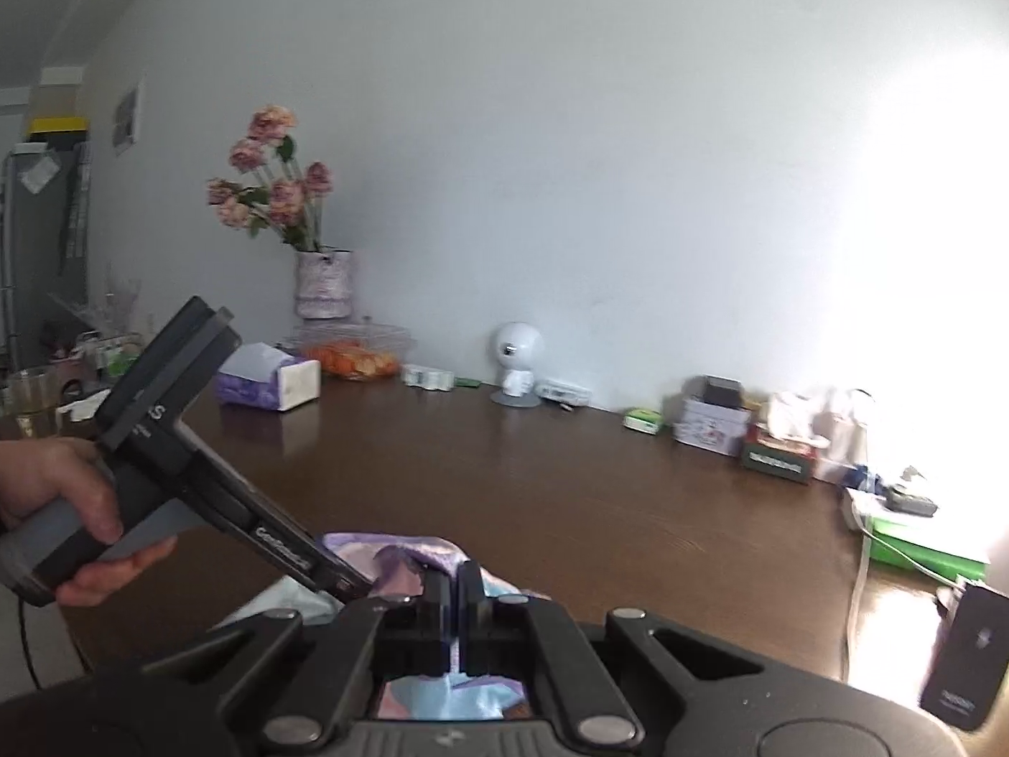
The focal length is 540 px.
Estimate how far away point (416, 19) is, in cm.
85.9
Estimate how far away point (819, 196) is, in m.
0.565
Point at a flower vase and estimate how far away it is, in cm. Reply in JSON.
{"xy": [323, 295], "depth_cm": 108.6}
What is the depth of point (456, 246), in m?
0.969
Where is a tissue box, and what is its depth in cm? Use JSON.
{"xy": [263, 376], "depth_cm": 75.5}
